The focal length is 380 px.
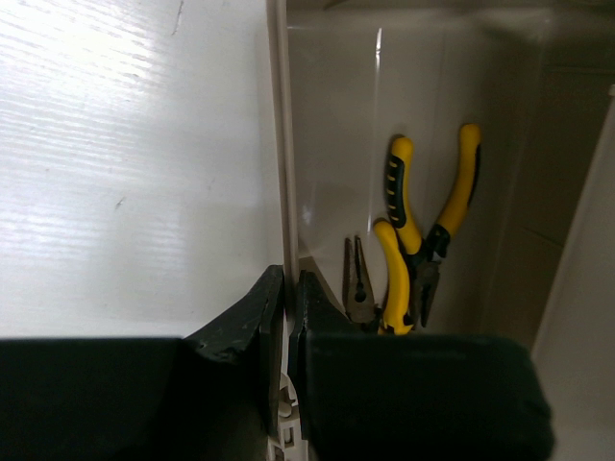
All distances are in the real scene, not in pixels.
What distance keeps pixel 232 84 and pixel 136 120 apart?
0.174 ft

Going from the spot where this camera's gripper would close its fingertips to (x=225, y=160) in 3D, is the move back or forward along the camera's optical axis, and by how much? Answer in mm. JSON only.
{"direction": "forward", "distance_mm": 68}

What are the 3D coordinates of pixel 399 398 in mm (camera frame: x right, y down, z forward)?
(7, 13, 31)

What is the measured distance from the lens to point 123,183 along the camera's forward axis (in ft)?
0.677

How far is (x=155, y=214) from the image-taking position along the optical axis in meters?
0.219

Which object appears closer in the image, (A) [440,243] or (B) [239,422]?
(B) [239,422]

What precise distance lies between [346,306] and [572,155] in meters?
0.163

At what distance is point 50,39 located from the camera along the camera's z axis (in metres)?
0.170

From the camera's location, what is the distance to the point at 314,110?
215mm

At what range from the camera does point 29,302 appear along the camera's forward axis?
0.219 metres

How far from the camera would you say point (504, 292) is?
10.44 inches

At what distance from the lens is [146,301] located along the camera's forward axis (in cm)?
24.1

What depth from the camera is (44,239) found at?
207 mm

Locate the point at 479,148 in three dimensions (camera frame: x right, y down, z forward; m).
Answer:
(0.106, -0.053, 0.233)

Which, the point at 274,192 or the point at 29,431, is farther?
the point at 274,192

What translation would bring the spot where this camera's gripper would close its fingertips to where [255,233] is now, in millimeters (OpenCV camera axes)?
(-28, -17, 93)

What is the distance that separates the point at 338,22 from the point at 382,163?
8.3cm

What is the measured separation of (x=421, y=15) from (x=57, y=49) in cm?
18.3

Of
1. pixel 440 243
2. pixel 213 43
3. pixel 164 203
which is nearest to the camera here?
pixel 213 43

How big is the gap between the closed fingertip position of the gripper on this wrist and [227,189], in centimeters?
9.7

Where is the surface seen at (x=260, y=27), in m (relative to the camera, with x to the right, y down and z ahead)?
(-0.024, -0.106, 0.193)

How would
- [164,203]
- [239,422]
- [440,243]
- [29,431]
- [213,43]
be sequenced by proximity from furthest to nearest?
[440,243] → [164,203] → [213,43] → [239,422] → [29,431]

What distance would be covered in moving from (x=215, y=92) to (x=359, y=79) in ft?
0.263

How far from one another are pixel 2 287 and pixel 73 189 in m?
0.073

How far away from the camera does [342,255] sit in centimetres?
25.4

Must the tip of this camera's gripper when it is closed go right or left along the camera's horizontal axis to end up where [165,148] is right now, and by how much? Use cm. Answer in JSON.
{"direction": "left", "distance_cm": 7.1}

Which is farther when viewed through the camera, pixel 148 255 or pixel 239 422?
pixel 148 255
